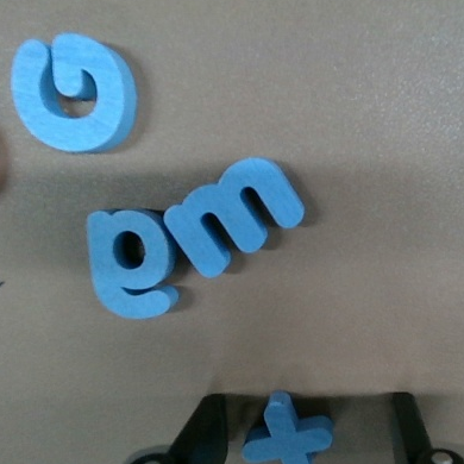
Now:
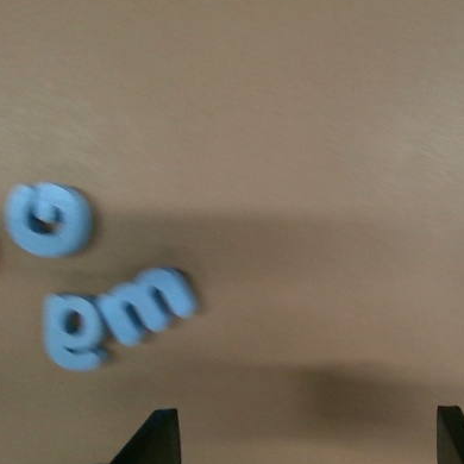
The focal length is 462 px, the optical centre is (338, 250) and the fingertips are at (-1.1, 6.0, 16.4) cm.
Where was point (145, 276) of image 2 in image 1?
[232, 171]
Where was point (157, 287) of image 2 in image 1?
[252, 186]
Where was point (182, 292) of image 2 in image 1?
[287, 192]
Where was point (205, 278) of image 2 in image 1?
[316, 171]
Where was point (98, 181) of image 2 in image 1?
[141, 29]
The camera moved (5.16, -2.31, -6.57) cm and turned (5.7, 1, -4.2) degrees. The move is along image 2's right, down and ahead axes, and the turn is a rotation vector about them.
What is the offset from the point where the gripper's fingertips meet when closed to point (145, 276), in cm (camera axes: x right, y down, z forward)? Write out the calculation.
In image 1: (232, 171)
Lens distortion: small
With the camera's turn undone = (232, 171) rotated by (-5.7, -1, 4.2) degrees = (229, 210)
Disparity in x = 229 − 145 = 84 px
Pixels from centre = 229 − 338 = -109 px
Depth = (focal length × move right − pixels from centre × move ahead) / disparity = (462 × 5.16 − (-109) × (-6.57)) / 84 = (2383.92 − 716.13) / 84 = 1667.79 / 84 = 19.9 cm
Right of the camera = (x − centre x) × depth / focal length = (145 − 338) × 19.9 / 462 = -8.3 cm
Down from the camera = (y − centre y) × depth / focal length = (276 − 250) × 19.9 / 462 = 1.1 cm
From the fingertips = (right, down, depth) − fingertips = (-8.3, 1.1, 19.9) − (-1.1, 6.0, 16.4) = (-7.2, -4.9, 3.5) cm
Is that point where the fingertips would close? no
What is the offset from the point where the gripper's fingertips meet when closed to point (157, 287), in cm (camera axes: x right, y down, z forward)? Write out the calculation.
In image 1: (252, 186)
Lens distortion: small
With the camera's turn undone = (252, 186) rotated by (-5.7, -1, 4.2) degrees = (248, 226)
Disparity in x = 248 − 157 = 91 px
Pixels from centre = 248 − 338 = -90 px
Depth = (focal length × move right − pixels from centre × move ahead) / disparity = (462 × 5.16 − (-90) × (-6.57)) / 91 = (2383.92 − 591.3) / 91 = 1792.62 / 91 = 19.7 cm
Right of the camera = (x − centre x) × depth / focal length = (157 − 338) × 19.7 / 462 = -7.7 cm
Down from the camera = (y − centre y) × depth / focal length = (287 − 250) × 19.7 / 462 = 1.6 cm
From the fingertips = (right, down, depth) − fingertips = (-7.7, 1.6, 19.7) − (-1.1, 6.0, 16.4) = (-6.6, -4.4, 3.3) cm
Is that point where the fingertips would close? no
